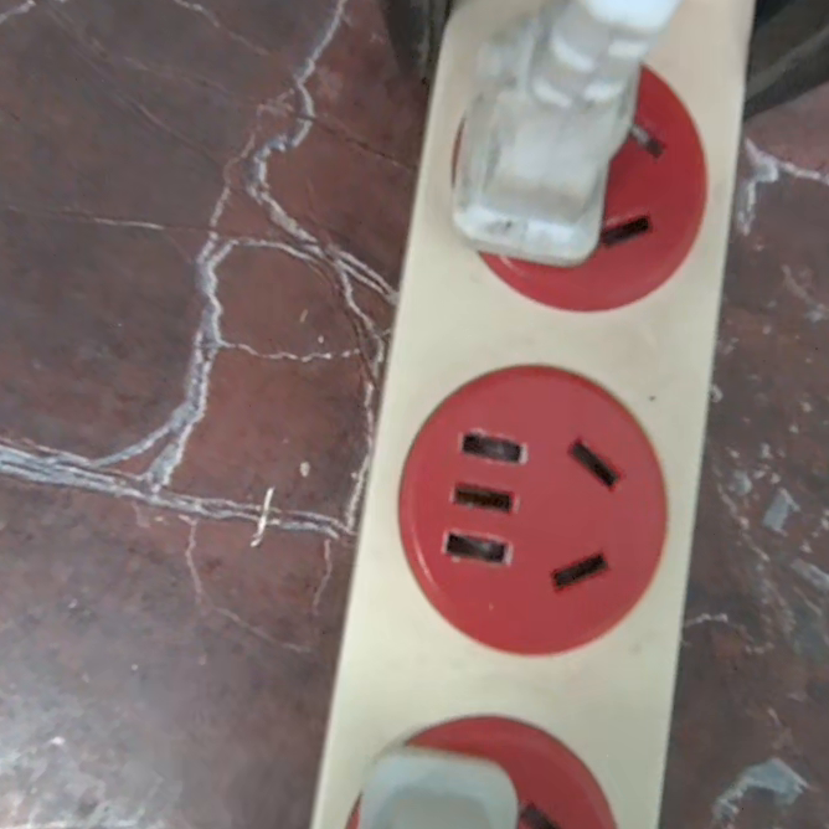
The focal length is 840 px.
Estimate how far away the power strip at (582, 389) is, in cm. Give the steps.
Real span ~ 4.4 cm
Edges: (388, 363), (707, 407)
Apparent span = sqrt((707 - 388)**2 + (407 - 363)**2) = 322 px
Distance from the camera = focal length * real span / apparent span = 840 * 4.4 / 322 = 11.5 cm
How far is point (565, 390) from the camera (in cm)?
11.3
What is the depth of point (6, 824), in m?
0.132
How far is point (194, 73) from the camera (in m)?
0.147
